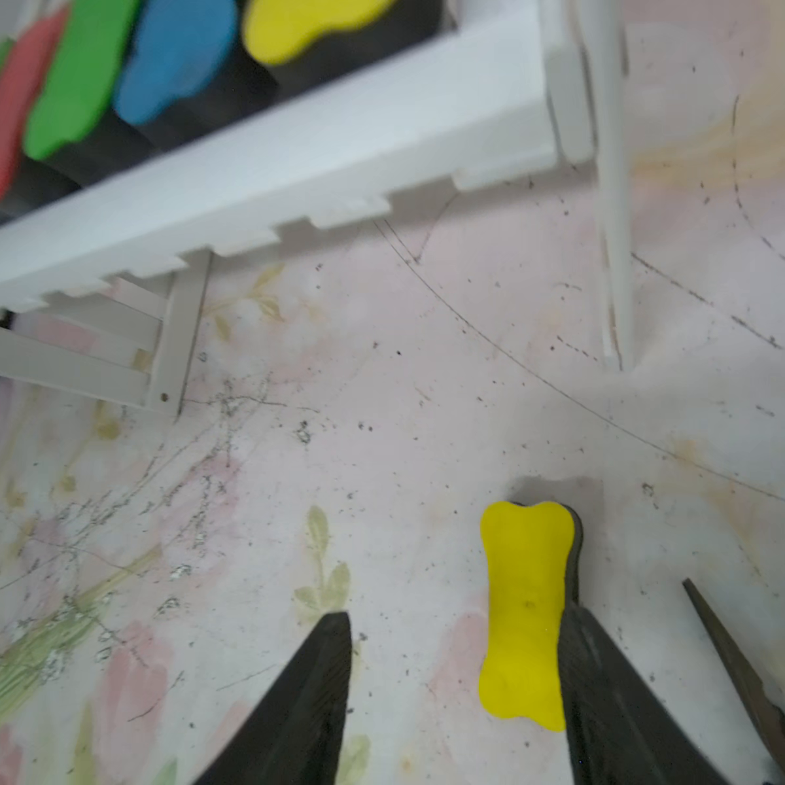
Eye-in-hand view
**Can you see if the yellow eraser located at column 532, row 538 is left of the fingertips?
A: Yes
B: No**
B

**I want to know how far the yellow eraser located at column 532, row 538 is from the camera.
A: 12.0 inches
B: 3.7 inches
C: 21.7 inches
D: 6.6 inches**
D

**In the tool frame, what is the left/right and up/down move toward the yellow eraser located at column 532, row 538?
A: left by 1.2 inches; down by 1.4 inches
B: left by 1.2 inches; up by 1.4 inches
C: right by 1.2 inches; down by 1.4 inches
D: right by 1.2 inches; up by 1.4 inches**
C

